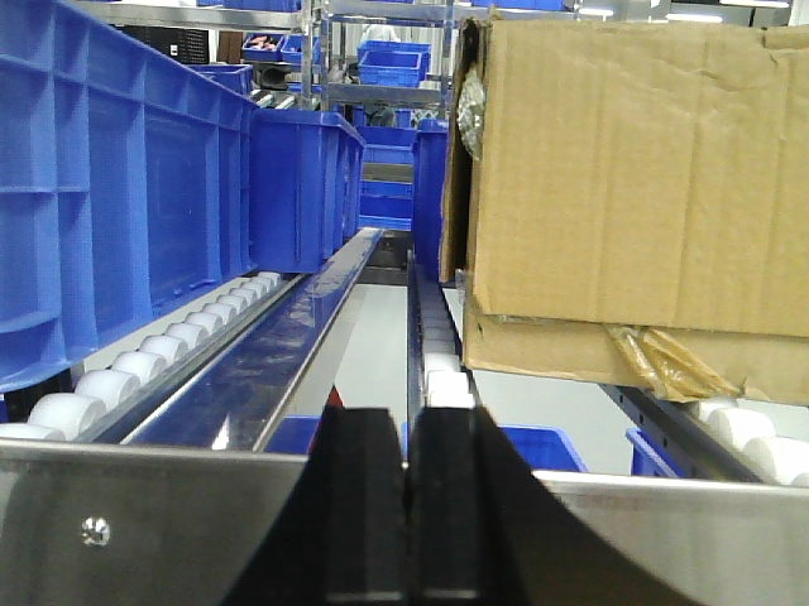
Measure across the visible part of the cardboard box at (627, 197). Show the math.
Actual span ≈ 19.2 cm
Edges: (624, 384), (631, 25)
Apparent span = √((631 − 624)² + (384 − 25)²) = 359 px
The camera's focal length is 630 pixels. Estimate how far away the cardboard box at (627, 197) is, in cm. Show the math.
Depth = focal length × actual span / apparent span = 630 × 19.2 / 359 = 33.7 cm
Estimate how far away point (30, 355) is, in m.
0.284
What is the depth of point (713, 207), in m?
0.327
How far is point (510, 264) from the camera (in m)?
0.345
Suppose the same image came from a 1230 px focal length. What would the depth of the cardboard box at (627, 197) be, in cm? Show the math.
Depth = focal length × actual span / apparent span = 1230 × 19.2 / 359 = 65.8 cm
